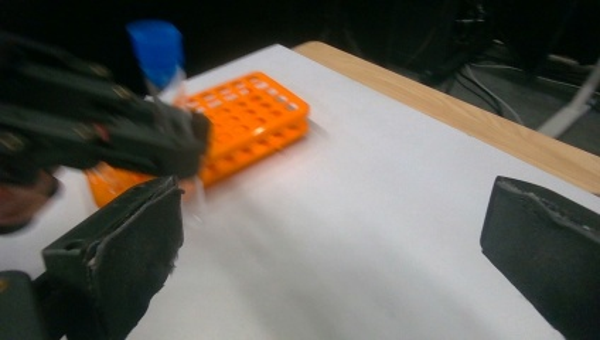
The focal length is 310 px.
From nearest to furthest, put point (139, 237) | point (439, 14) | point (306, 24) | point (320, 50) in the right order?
1. point (139, 237)
2. point (320, 50)
3. point (439, 14)
4. point (306, 24)

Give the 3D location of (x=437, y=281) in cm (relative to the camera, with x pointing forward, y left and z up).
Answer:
(25.5, -11.6, -9.3)

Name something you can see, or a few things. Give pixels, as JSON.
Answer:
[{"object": "blue cap", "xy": [156, 43]}]

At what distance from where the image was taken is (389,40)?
1.494 meters

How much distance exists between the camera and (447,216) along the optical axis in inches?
11.83

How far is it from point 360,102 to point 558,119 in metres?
1.369

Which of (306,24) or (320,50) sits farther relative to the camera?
(306,24)

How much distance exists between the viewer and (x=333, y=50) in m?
0.622

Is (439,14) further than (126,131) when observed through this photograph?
Yes

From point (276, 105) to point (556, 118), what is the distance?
59.52 inches

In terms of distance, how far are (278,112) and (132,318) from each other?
31.9cm

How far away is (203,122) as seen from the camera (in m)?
0.152

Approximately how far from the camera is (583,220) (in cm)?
6.2

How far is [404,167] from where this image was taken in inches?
13.80

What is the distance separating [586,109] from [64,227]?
1911 millimetres

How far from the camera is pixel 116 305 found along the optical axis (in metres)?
0.056

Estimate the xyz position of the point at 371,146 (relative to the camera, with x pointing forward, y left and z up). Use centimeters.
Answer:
(38.0, -8.9, 2.8)

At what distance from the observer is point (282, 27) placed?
1421 mm
